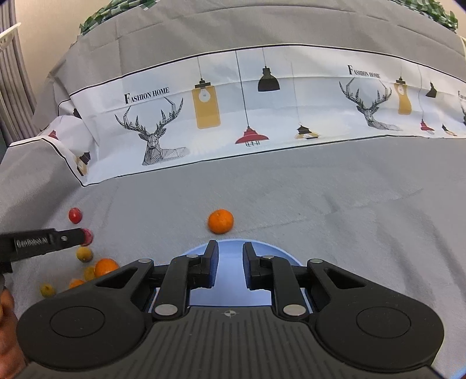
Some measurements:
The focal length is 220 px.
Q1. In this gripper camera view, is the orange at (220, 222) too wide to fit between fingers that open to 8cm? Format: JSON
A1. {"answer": false}

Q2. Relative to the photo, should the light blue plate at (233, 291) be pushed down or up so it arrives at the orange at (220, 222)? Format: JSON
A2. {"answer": "up"}

